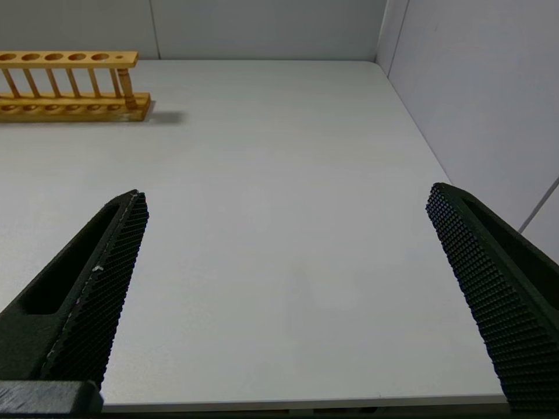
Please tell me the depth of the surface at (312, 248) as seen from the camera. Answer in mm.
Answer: about 379 mm
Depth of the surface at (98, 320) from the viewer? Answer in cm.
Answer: about 7.9 cm
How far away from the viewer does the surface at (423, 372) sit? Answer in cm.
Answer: about 28.8 cm
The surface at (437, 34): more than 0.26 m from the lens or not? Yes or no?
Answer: yes
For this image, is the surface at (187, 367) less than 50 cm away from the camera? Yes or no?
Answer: yes
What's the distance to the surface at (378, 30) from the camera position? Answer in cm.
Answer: about 74.5 cm
